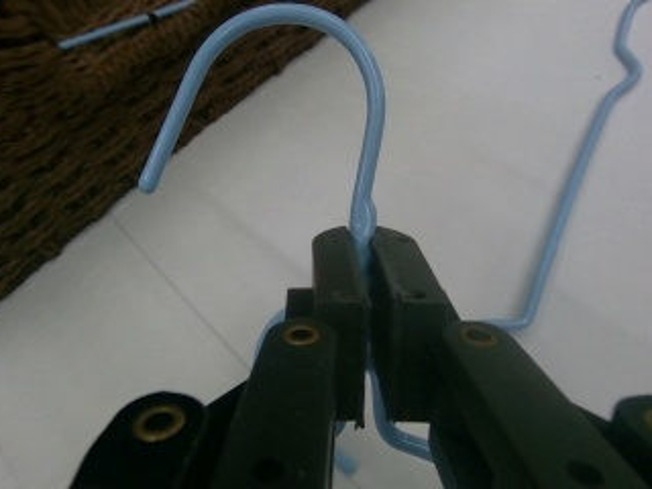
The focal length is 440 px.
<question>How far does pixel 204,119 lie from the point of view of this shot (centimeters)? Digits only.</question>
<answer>23.2</answer>
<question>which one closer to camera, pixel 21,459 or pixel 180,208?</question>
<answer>pixel 21,459</answer>
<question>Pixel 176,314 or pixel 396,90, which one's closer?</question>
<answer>pixel 176,314</answer>
